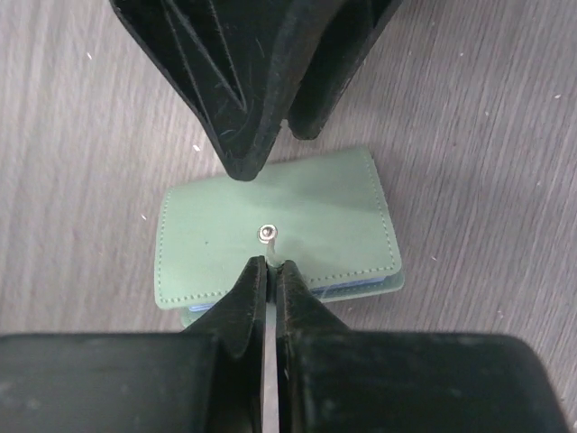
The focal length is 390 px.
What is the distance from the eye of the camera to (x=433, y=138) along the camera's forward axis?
0.206 m

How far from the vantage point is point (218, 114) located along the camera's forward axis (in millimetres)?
137

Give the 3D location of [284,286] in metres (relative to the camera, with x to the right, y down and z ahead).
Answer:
(-0.001, 0.020, 0.112)

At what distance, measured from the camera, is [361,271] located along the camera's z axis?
0.158 meters

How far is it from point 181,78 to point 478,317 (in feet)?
0.633

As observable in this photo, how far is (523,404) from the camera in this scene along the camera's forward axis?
0.030m

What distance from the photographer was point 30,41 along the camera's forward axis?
0.212m

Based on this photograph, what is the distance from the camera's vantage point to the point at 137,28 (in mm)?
117

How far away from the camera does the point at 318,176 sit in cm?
18.5

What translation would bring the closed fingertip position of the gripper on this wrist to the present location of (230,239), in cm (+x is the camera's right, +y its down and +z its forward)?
(-1.9, -1.0, 2.5)

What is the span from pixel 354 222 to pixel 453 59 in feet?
0.347

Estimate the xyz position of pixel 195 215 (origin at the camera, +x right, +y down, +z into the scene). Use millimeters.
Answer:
(-44, -1, 183)

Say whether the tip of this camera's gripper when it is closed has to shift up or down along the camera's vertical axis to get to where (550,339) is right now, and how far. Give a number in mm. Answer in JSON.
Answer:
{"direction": "down", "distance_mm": 47}

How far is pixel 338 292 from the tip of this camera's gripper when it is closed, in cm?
3.6

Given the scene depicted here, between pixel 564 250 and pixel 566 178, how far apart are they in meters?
0.038

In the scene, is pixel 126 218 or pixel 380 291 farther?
pixel 126 218

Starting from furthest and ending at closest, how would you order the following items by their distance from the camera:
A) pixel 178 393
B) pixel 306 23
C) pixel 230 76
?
pixel 230 76 → pixel 306 23 → pixel 178 393

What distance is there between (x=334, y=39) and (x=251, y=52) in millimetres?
39

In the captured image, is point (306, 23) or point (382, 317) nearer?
point (306, 23)

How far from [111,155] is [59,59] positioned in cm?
5.9

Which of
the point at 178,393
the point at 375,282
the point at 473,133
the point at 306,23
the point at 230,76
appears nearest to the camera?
the point at 178,393

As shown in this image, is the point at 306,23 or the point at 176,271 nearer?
the point at 306,23

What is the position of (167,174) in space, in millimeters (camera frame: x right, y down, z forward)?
(-67, -23, 215)

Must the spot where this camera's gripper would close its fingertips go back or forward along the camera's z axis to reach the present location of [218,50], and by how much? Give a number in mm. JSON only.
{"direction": "back", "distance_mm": 33}

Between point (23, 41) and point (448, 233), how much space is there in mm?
256

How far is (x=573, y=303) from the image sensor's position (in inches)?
8.32

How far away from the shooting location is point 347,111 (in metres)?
0.207
